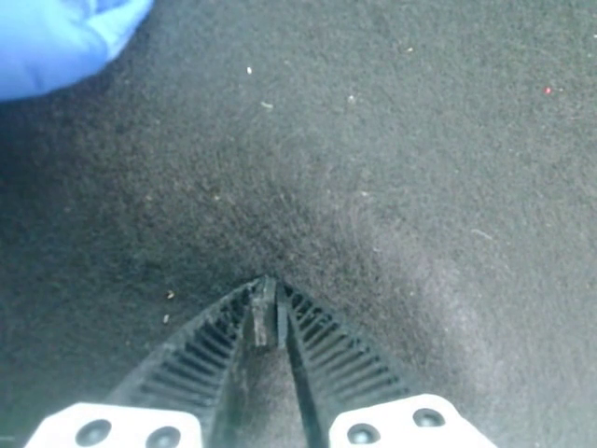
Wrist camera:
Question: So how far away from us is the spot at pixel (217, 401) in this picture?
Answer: It's about 8.8cm away.

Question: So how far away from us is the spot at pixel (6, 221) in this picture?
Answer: It's about 12.9cm away.

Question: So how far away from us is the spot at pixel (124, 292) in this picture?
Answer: It's about 13.4cm away.

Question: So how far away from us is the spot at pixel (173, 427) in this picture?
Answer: It's about 7.9cm away.

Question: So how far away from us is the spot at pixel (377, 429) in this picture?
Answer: It's about 8.1cm away.

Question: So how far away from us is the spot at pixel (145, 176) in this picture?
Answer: It's about 13.3cm away.

